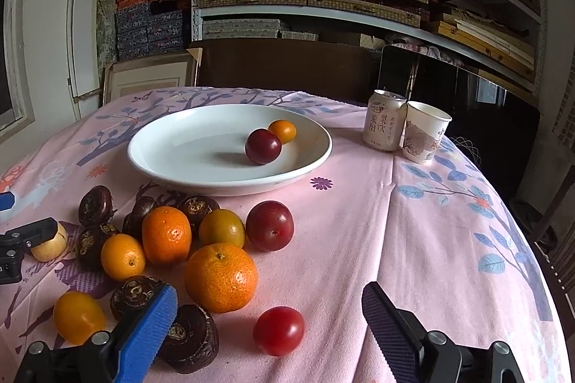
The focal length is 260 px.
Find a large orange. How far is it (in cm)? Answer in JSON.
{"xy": [219, 275], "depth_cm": 14.2}
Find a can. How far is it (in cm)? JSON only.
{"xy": [387, 108], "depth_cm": 32.9}
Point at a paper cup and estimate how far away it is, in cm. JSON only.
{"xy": [427, 123], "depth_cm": 29.7}
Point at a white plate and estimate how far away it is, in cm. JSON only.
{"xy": [191, 151], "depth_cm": 32.6}
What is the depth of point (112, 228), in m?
0.190
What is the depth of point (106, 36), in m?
1.048
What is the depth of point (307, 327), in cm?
15.4
